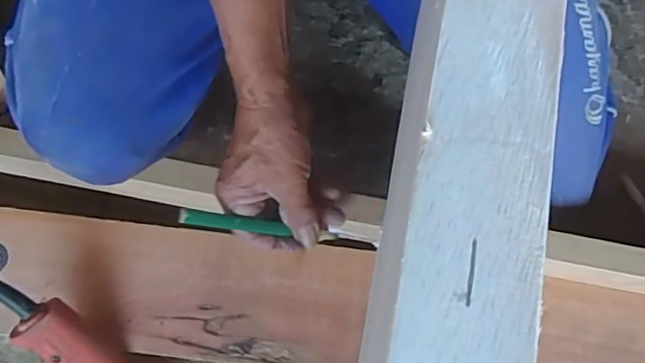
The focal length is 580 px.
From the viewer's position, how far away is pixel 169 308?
0.54 metres

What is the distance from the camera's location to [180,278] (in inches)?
21.69

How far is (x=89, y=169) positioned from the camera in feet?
1.47

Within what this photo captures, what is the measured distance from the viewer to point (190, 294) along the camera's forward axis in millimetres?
546

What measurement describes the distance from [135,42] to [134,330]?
0.871 ft

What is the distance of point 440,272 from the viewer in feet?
0.31

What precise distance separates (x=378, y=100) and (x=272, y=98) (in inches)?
10.83

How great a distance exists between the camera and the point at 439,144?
0.10m

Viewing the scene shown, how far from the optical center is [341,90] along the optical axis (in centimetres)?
68.4

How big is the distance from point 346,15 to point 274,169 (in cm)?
34.1

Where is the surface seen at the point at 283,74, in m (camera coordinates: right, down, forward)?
(-0.029, -0.079, 0.431)

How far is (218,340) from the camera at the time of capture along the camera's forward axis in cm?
53.3

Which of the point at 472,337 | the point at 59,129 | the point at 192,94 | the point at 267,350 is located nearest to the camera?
the point at 472,337

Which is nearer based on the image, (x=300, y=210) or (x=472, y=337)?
(x=472, y=337)

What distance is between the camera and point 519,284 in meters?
0.09

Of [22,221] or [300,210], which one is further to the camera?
[22,221]

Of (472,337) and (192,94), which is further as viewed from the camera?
(192,94)

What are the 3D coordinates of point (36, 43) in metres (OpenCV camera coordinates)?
(-0.206, -0.099, 0.420)

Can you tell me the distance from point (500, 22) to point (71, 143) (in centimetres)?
38.6

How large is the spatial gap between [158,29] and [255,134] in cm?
10.2

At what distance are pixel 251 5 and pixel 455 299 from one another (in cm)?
34.7

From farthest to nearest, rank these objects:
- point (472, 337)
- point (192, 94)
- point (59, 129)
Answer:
point (192, 94), point (59, 129), point (472, 337)

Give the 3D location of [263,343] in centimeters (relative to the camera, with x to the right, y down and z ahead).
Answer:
(-5.4, 14.7, 53.3)
